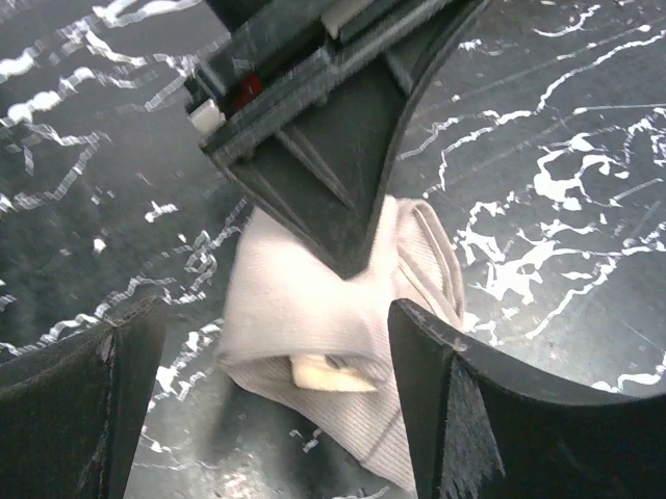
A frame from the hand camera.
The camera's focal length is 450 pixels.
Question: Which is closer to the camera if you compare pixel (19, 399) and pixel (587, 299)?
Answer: Pixel (19, 399).

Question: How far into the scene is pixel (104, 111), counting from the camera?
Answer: 24.2 cm.

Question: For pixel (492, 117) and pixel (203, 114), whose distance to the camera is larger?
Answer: Pixel (492, 117).

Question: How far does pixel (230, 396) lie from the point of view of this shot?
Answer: 19.9 cm.

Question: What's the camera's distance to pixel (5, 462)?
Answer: 6.3 cm.

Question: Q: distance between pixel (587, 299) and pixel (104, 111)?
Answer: 26.4 cm.

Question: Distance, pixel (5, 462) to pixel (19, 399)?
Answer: 0.9 cm.

